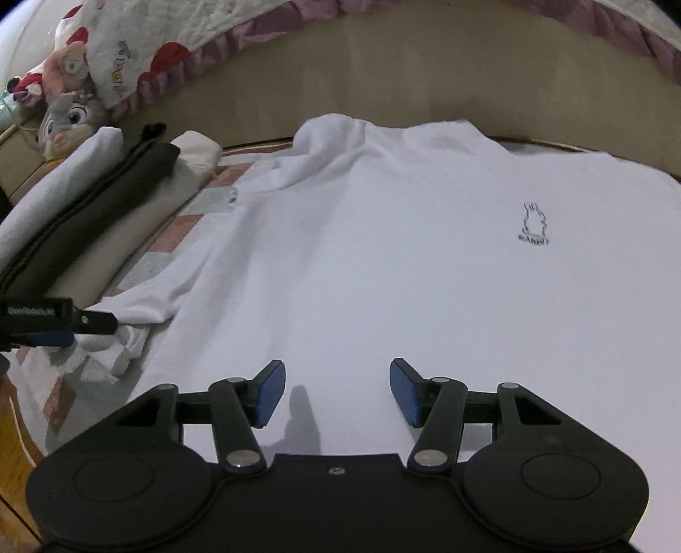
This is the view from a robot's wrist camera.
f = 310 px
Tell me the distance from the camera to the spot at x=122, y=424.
2.5 in
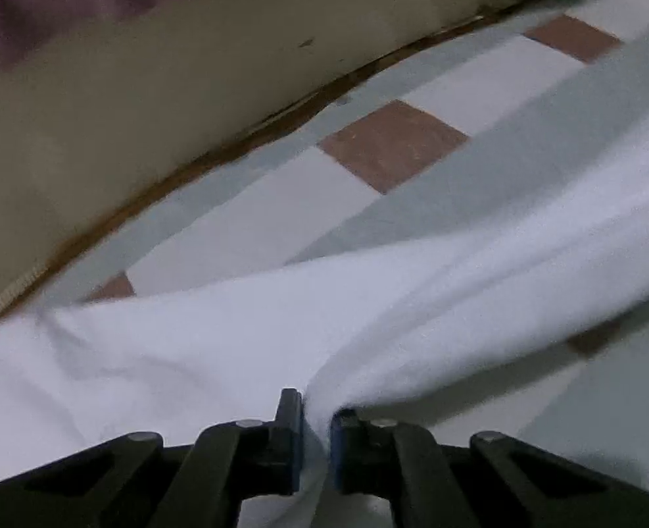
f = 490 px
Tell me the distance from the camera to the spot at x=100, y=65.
8.4 in
